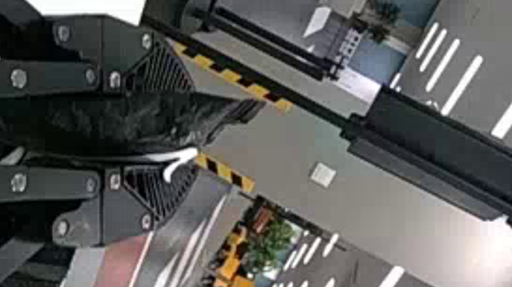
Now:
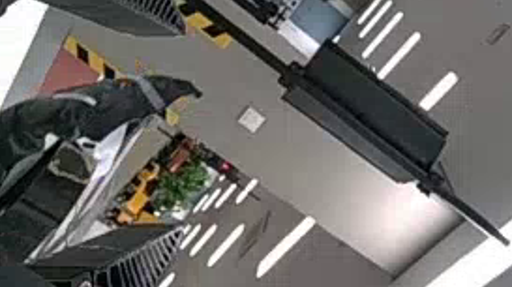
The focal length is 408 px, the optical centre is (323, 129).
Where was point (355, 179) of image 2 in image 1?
[439, 222]
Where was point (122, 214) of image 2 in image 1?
[217, 281]
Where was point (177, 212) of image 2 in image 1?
[268, 272]
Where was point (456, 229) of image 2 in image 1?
out of view
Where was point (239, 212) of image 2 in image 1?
[327, 267]
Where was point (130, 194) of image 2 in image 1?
[222, 259]
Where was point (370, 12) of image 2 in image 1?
[426, 44]
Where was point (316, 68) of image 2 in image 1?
[375, 117]
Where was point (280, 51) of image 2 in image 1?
[339, 105]
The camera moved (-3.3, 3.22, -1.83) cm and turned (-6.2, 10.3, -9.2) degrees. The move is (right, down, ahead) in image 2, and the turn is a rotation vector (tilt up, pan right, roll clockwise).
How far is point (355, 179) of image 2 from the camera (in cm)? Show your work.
Same point in image 1: (439, 222)
Lens distortion: small
Corrected for the turn = (439, 222) rotated by (6.2, -10.3, 9.2) degrees = (350, 185)
Disparity in y = 185 − 179 = 6 px, too small to triangulate
Depth ≈ 249.1 cm
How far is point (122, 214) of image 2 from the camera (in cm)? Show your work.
Same point in image 1: (217, 281)
Lens distortion: small
Corrected for the turn = (217, 281) rotated by (6.2, -10.3, 9.2) degrees = (118, 216)
Disparity in x = 118 − 122 = -4 px, too small to triangulate
Depth ≈ 734.0 cm
